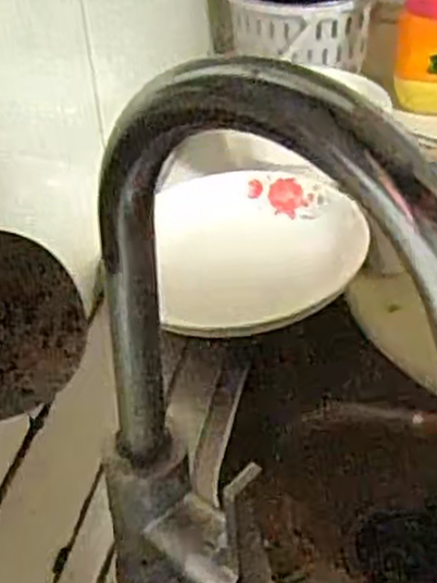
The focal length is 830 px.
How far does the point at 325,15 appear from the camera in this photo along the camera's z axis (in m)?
0.79

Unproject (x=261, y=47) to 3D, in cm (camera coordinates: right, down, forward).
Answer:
(4.2, -24.3, 84.0)

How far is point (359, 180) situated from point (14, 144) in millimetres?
512

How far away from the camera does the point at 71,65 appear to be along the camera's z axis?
0.75m

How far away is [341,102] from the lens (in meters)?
0.23

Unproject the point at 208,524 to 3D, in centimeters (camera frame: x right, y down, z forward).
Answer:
(-0.5, 11.6, 41.3)

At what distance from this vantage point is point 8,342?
0.34 m

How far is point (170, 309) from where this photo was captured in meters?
0.61

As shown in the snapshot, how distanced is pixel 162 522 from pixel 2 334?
0.13 m

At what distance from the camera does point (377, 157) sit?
0.22 m

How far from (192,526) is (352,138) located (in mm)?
251

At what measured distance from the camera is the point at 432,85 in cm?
79.3

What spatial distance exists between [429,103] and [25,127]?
1.261 feet

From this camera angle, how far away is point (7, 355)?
0.34m

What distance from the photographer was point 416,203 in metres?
0.23

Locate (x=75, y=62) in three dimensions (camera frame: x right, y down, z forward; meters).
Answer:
(-0.129, -0.206, 0.750)
